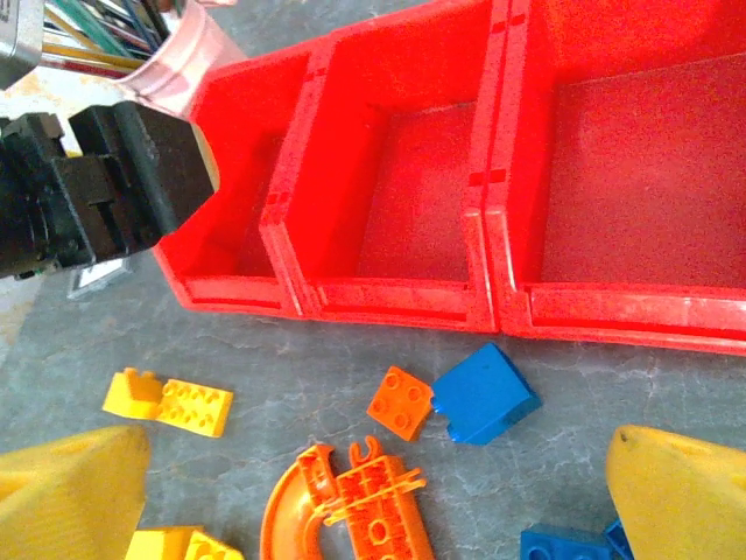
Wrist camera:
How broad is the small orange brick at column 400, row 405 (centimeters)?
Approx. 3.1 cm
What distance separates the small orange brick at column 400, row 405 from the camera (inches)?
Approx. 10.0 in
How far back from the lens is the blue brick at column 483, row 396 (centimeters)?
Approx. 21.3 cm
